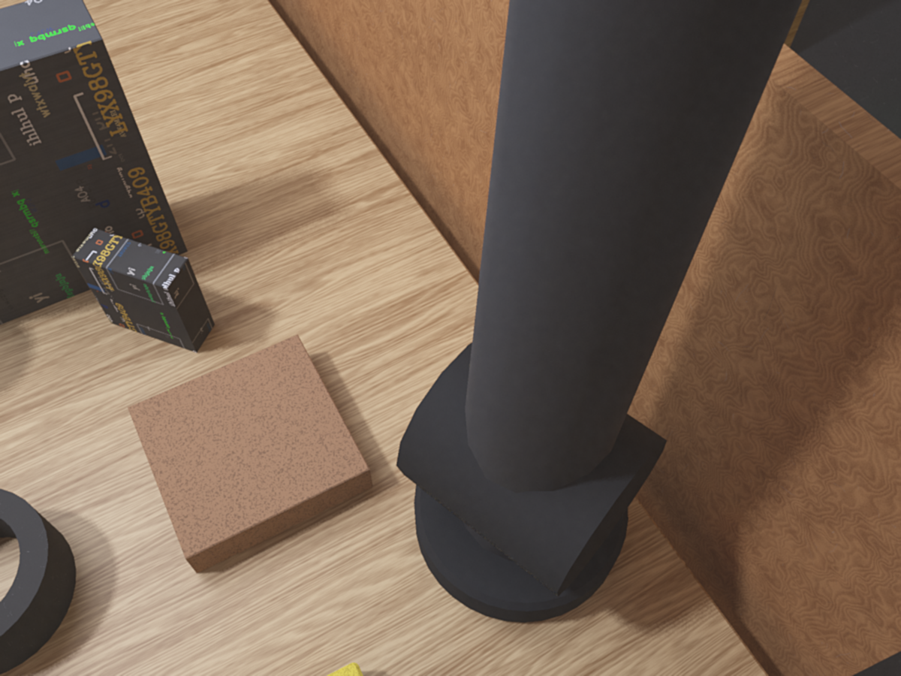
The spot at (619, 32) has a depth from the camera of 22 cm.
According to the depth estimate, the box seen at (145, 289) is 60 cm from the camera.
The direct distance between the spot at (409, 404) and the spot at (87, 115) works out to 30 cm.
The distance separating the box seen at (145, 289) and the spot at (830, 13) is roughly 205 cm.
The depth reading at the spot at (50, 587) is 52 cm.
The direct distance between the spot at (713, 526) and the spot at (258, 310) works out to 38 cm.
